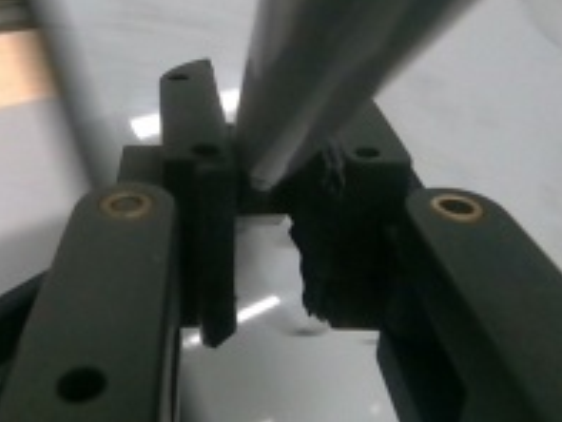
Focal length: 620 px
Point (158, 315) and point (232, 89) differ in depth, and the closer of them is point (158, 315).
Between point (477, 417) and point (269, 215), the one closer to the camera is point (477, 417).
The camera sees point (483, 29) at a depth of 17 centimeters.
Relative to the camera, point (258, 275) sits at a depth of 11 centimeters.
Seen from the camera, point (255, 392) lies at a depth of 12 centimeters.
